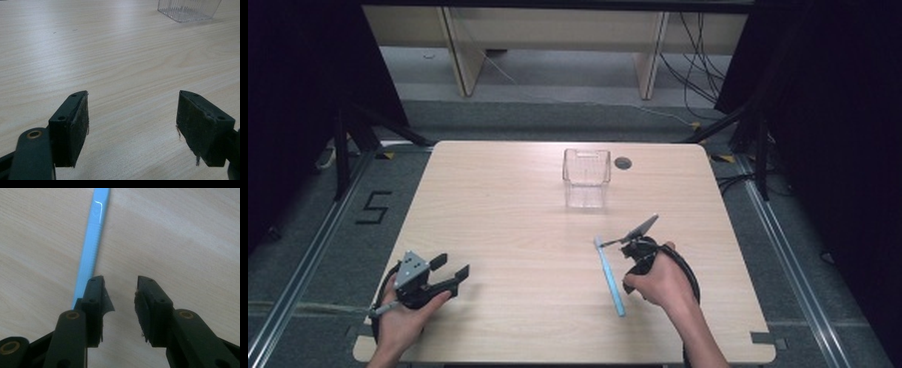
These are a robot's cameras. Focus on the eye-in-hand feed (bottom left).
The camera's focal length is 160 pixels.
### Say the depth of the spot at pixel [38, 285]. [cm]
The spot at pixel [38, 285] sits about 14.7 centimeters away.

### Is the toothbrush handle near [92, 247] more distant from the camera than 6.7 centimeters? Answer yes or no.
yes

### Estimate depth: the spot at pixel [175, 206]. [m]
Estimated at 0.133 meters.

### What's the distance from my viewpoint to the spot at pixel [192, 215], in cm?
13.4 centimeters, roughly.

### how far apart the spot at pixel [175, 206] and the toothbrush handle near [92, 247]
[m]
roughly 0.075 meters

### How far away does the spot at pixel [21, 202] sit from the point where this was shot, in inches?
I'd say 5.3 inches.

